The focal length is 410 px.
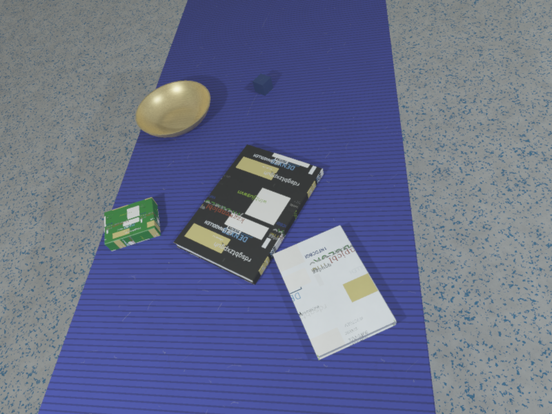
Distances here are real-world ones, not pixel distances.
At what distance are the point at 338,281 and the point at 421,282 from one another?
2.718ft

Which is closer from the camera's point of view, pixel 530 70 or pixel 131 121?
pixel 530 70

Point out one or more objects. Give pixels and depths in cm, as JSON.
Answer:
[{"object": "box", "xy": [131, 224], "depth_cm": 74.6}, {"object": "cube", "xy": [263, 84], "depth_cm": 89.8}, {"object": "book", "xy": [332, 292], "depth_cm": 61.6}, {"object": "bowl", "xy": [173, 109], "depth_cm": 94.5}]

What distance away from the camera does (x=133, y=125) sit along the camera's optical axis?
205.5 centimetres

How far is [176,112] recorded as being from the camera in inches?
36.91

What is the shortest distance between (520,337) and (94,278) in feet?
3.817

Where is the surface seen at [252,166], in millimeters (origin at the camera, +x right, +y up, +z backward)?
(-44, 77, -787)

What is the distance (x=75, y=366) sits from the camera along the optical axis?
2.106 ft

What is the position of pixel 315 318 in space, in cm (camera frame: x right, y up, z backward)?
(5.7, -16.1, -59.9)

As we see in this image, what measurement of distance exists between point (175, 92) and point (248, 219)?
40.8 centimetres

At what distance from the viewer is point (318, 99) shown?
2.903ft

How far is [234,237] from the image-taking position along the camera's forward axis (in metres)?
0.704

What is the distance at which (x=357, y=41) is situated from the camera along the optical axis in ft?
3.192

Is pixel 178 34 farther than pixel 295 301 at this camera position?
Yes

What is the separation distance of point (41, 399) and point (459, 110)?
188.9 cm

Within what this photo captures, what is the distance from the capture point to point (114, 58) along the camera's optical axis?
243.5 cm

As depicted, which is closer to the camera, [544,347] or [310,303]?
[310,303]

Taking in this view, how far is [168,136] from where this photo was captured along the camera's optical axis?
853 mm
